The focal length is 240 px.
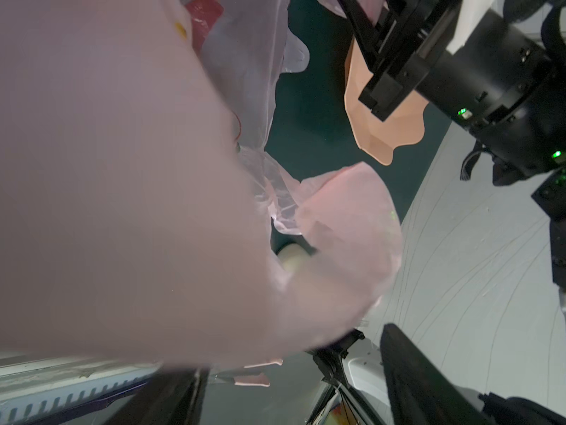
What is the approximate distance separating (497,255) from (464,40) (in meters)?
0.59

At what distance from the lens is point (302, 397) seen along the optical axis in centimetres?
68.5

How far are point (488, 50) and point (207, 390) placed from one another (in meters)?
0.21

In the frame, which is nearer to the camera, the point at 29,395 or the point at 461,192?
the point at 29,395

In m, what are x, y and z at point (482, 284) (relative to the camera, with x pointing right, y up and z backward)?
(0.472, -0.159, -0.536)

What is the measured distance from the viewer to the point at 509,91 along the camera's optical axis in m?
0.13

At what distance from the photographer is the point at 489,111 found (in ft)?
0.46

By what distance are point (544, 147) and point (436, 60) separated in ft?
0.28

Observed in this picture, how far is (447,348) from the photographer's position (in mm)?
571

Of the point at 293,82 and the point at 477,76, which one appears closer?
the point at 477,76

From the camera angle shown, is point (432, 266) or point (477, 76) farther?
point (432, 266)

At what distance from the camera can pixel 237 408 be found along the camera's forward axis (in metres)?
0.51

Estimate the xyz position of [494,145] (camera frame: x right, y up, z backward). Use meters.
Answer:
(0.140, 0.042, -0.148)

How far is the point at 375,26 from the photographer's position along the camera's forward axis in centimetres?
16.2

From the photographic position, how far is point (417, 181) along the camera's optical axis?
58.3 cm

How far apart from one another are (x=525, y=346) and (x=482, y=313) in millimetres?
86

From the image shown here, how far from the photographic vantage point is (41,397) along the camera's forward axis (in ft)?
0.92

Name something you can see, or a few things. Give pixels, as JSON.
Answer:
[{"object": "peach plate", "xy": [380, 126]}]
